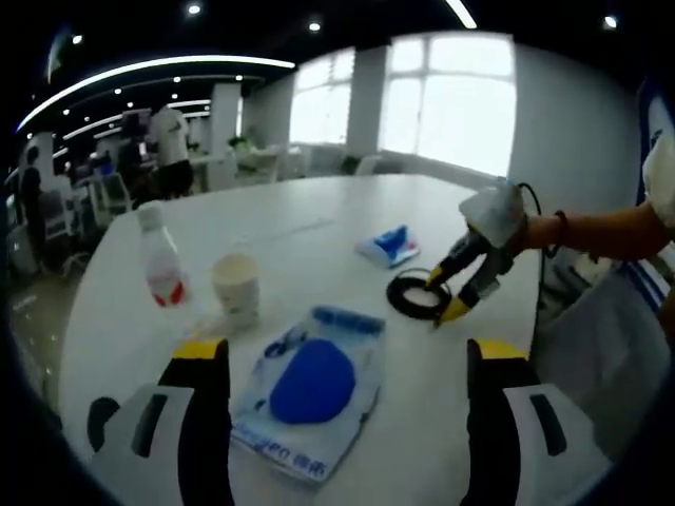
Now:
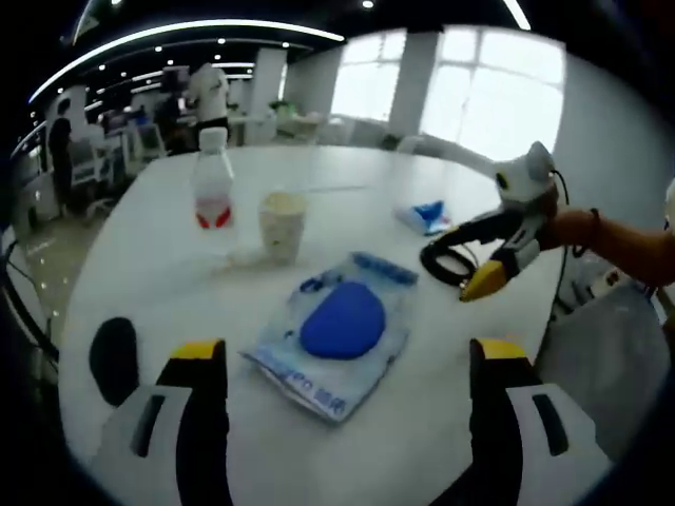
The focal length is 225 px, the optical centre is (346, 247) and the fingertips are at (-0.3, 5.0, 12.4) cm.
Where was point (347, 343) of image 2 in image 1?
[317, 407]
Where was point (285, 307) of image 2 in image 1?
[252, 376]
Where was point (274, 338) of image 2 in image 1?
[246, 411]
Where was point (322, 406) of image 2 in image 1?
[302, 471]
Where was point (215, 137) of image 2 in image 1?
[153, 213]
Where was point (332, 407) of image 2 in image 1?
[312, 470]
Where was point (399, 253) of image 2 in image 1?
[363, 293]
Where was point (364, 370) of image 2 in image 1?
[339, 431]
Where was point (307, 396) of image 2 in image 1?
[286, 464]
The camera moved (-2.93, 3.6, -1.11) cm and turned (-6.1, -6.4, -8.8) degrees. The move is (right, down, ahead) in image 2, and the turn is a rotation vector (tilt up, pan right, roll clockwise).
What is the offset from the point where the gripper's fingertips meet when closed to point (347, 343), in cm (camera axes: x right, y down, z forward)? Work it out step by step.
Match in image 1: (317, 407)
Lens distortion: too large to triangulate
Depth ≈ 20.1 cm
Right of the camera ≈ 0.1 cm
Down from the camera ≈ 9.2 cm
From the fingertips = (right, down, depth) - fingertips = (0.1, 9.2, 20.1) - (-0.3, 5.0, 12.4) = (0.4, 4.2, 7.7) cm
Would closing now pinch that exact spot? no
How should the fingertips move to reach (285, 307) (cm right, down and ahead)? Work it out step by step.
Match in image 1: (252, 376)
Lens distortion: too large to triangulate
Depth ≈ 22.4 cm
Right of the camera ≈ -6.5 cm
Down from the camera ≈ 6.3 cm
From the fingertips = (right, down, depth) - fingertips = (-6.5, 6.3, 22.4) - (-0.3, 5.0, 12.4) = (-6.2, 1.3, 10.0) cm
Would closing now pinch that exact spot? no
